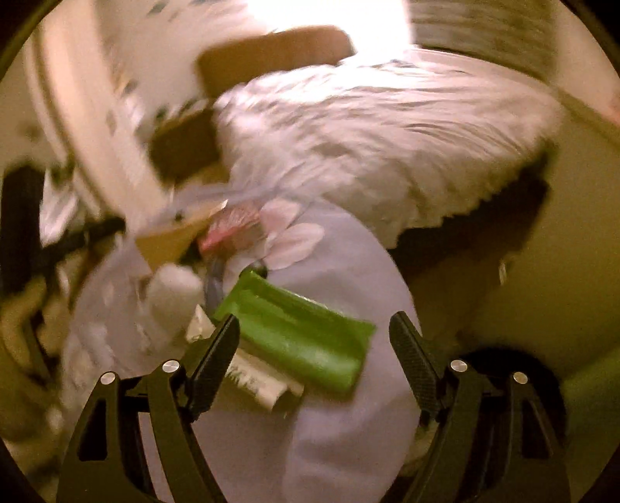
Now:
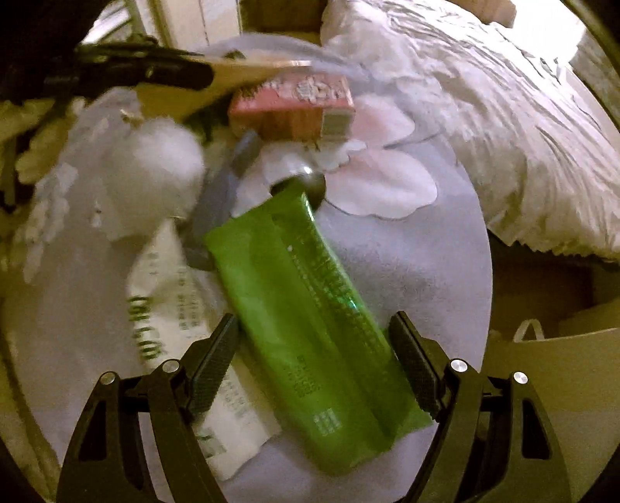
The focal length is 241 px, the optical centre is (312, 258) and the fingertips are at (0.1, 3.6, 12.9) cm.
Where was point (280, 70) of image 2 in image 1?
[214, 216]
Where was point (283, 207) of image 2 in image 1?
[246, 280]
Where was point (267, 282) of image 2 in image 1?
[252, 314]
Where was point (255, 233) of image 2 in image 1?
[240, 299]
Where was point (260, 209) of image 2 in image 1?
[236, 287]
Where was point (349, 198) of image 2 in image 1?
[280, 262]
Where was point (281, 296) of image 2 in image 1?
[265, 317]
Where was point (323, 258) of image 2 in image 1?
[276, 291]
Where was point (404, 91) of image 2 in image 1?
[290, 183]
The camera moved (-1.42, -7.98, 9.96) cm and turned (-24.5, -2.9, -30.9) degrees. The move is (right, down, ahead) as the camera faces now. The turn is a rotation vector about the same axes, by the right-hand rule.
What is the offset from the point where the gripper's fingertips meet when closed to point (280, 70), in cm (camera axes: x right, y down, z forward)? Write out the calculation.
Same point in image 1: (214, 216)
Lens distortion: too large to triangulate
Depth ≈ 14.1 cm
Right of the camera ≈ -2.4 cm
Down from the camera ≈ -14.4 cm
Offset = (right, down, depth) - fingertips = (-2.4, -14.4, 14.1) - (0.1, 3.6, 12.9) = (-2.5, -18.0, 1.2) cm
Between the fingers? no
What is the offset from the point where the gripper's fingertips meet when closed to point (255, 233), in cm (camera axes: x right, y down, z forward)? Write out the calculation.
Same point in image 1: (240, 299)
Lens distortion: small
Without the rotation = (240, 299) rotated by (24.5, 2.9, 30.9) degrees = (266, 157)
Parallax in y = 157 - 233 = -76 px
Pixels from centre = 157 - 258 = -101 px
Depth = (focal length · move down - pixels from centre · move ahead) / parallax = (241 · (-7.98) - (-101) · 9.96) / (-76) = (-1923.18 - (-1005.96)) / (-76) = -917.22 / (-76) = 12.1 cm
Right of the camera = (x - centre x) · depth / focal length = (255 - 312) · 12.1 / 241 = -2.9 cm
Down from the camera = (y - centre y) · depth / focal length = (233 - 258) · 12.1 / 241 = -1.3 cm
Offset = (right, down, depth) - fingertips = (-2.9, -1.3, 12.1) - (0.1, 3.6, 12.9) = (-3.0, -4.9, -0.8) cm
Between the fingers? no
